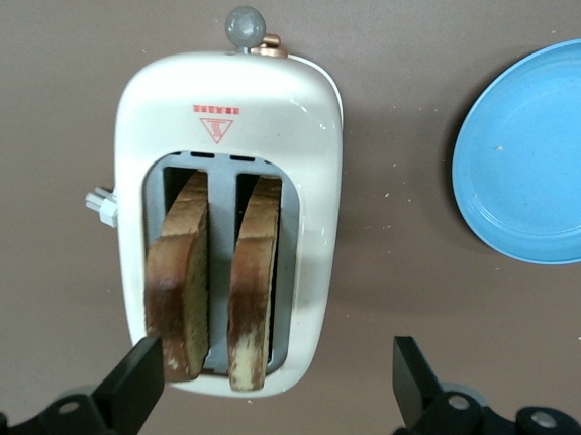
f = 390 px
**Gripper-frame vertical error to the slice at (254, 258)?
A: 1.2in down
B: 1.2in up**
B

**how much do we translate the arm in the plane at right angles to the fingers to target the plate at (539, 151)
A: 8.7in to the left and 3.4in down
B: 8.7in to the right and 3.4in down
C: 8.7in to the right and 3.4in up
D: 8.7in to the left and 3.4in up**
C

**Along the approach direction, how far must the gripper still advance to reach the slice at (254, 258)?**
1.1in

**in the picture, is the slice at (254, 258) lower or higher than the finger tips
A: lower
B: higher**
B

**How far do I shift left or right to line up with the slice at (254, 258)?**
0.5in to the left

